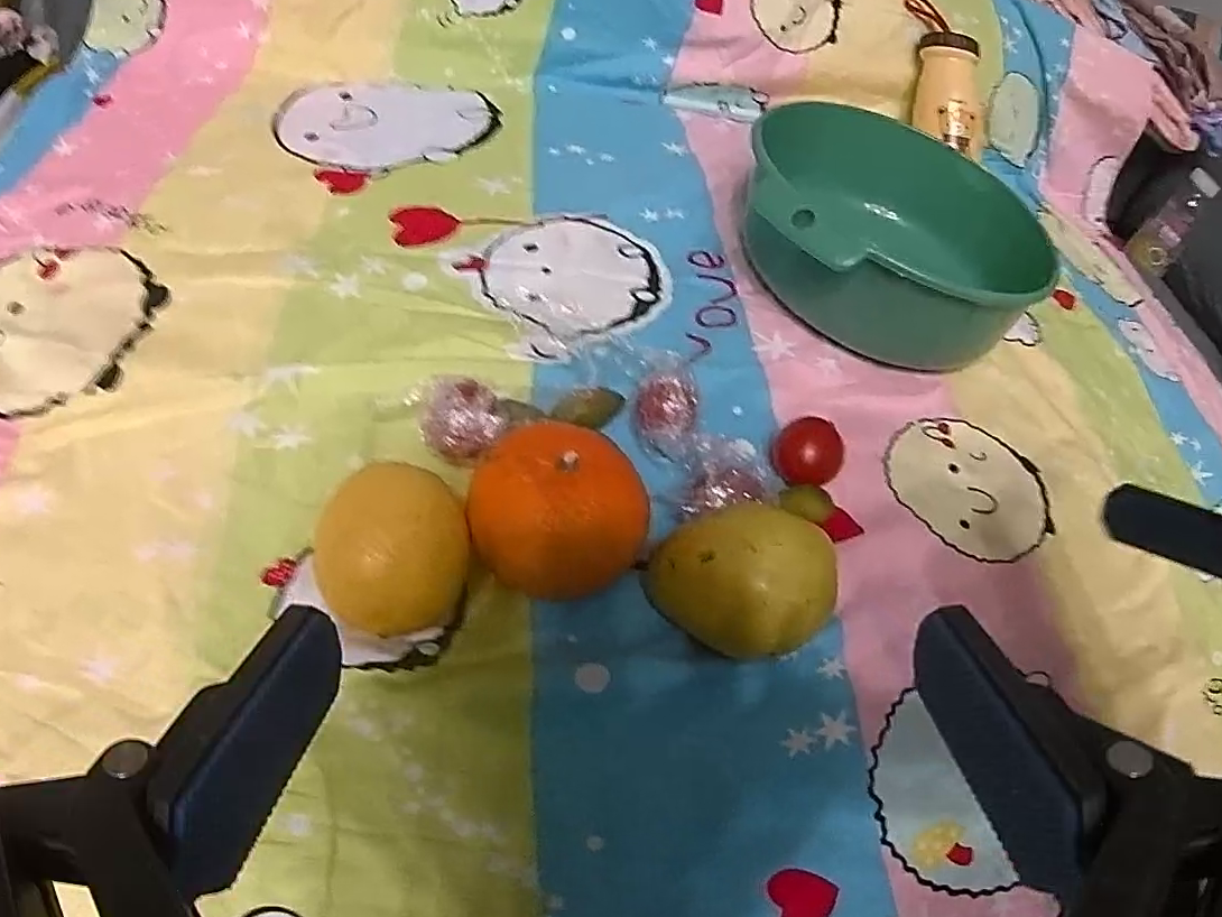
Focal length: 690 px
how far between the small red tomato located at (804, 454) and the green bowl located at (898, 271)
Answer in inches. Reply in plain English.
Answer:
The direct distance between the small red tomato located at (804, 454) and the green bowl located at (898, 271) works out to 4.0 inches.
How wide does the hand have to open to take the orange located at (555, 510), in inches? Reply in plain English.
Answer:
To grasp the orange located at (555, 510), the gripper must open about 2.4 inches.
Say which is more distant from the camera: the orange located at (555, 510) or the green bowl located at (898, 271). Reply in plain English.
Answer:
In terms of distance to the camera, between the orange located at (555, 510) and the green bowl located at (898, 271) the larger belongs to the green bowl.
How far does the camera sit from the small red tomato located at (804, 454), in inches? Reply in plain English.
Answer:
From the viewpoint of this photo, the small red tomato located at (804, 454) is 11.4 inches away.
